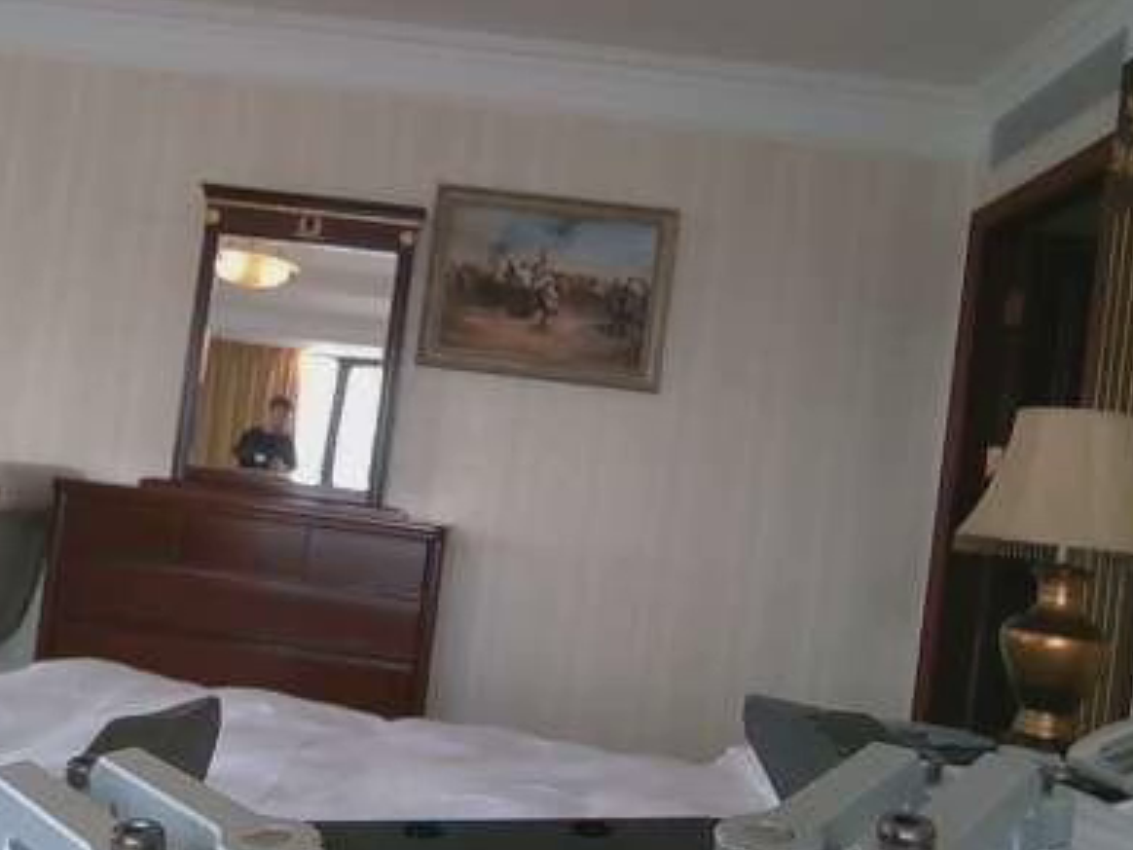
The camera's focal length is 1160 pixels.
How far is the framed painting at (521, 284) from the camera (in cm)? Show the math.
Physical size ≈ 76.9 cm
Edge pixels: (429, 273), (667, 302)
Size in the image = sqrt((667 - 429)^2 + (302 - 273)^2) = 240 px
Depth = focal length * physical size / size in the image = 1160 * 76.9 / 240 = 371.7 cm
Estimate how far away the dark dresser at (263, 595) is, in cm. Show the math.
Physical size ≈ 110.3 cm
Edge pixels: (52, 567), (434, 618)
Size in the image = sqrt((434 - 52)^2 + (618 - 567)^2) = 385 px
Depth = focal length * physical size / size in the image = 1160 * 110.3 / 385 = 332.3 cm
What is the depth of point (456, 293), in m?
3.724
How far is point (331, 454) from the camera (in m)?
3.711
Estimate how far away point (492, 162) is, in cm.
374.3
